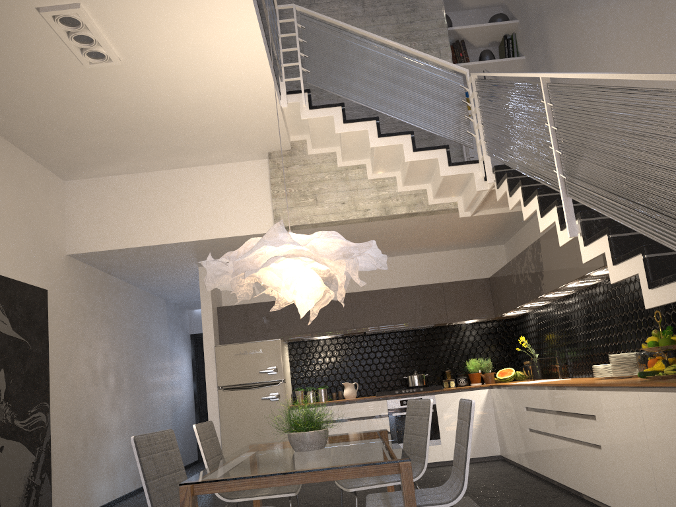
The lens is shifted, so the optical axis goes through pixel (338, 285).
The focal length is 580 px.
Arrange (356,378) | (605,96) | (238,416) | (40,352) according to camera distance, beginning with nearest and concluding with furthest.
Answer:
(605,96)
(40,352)
(238,416)
(356,378)

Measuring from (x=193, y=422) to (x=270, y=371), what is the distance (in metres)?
3.99

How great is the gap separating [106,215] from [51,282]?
3.03ft

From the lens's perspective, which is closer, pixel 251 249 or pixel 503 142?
pixel 251 249

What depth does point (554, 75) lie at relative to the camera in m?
3.27

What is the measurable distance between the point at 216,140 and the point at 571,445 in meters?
4.20

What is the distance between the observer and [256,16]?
3.93 meters

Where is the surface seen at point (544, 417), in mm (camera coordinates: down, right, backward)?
(1166, 1830, -5168)

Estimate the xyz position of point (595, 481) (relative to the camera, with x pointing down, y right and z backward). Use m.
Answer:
(1.41, 1.85, -4.19)

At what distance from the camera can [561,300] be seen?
239 inches

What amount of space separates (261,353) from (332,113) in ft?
10.3

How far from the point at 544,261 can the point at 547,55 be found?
208 cm

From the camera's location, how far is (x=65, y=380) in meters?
5.88

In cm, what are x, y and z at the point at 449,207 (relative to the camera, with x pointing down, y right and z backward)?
(-80, 115, -599)

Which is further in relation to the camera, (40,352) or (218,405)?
(218,405)

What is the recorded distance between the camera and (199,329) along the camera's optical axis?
1069 cm

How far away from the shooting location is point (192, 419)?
1028 cm

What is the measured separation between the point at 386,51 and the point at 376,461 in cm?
403

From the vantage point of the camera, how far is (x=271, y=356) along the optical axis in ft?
23.4

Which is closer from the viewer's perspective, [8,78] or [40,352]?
[8,78]

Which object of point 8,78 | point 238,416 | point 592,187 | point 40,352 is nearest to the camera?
point 592,187

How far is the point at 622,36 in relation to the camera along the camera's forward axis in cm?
434

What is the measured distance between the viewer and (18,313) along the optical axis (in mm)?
5107
